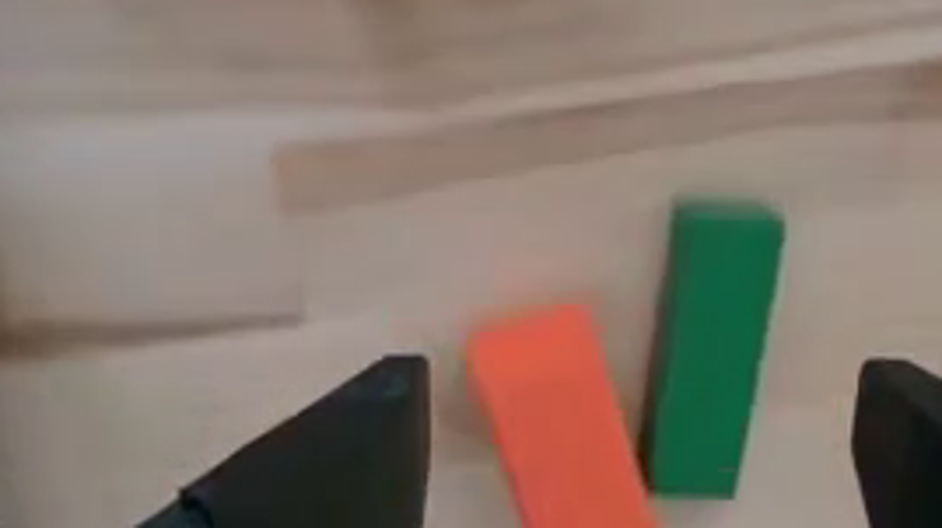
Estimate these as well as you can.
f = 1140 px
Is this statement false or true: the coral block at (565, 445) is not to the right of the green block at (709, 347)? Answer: true
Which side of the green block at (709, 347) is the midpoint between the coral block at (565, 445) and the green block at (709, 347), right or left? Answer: left
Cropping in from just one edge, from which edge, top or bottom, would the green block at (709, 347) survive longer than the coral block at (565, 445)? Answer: bottom
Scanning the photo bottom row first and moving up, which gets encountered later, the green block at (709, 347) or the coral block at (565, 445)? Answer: the green block
